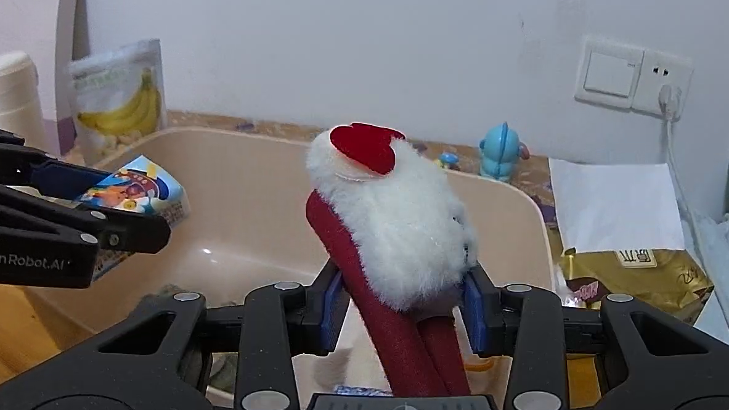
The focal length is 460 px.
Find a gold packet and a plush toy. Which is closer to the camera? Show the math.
Gold packet: at (673, 287), depth ≈ 29.6 cm
Plush toy: at (386, 214), depth ≈ 11.7 cm
Compare the depths: 11.7 < 29.6
Closer: plush toy
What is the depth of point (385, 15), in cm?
57.6
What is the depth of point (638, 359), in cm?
6.4
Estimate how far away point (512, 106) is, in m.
0.612
